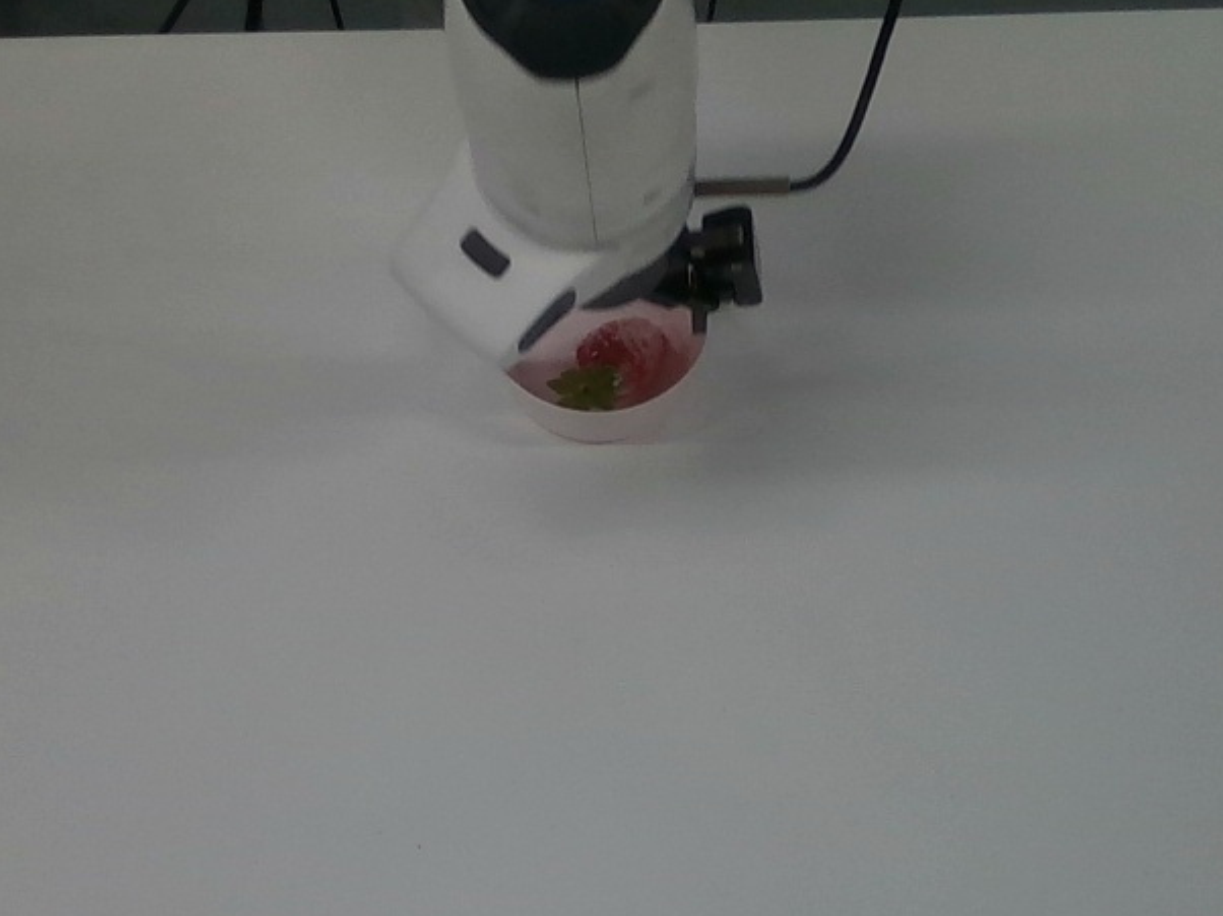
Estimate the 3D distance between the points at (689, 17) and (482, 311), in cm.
15.5
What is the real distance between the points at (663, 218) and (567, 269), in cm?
4.2
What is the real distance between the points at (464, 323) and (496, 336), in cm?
1.4
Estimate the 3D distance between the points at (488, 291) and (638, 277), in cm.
8.6
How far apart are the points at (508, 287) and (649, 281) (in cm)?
9.5
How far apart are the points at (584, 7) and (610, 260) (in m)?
0.146
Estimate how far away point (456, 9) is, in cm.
58.3
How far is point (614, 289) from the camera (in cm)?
77.2
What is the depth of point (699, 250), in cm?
81.6
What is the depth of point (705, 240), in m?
0.812
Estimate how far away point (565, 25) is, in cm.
57.0
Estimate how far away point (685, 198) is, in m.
0.720
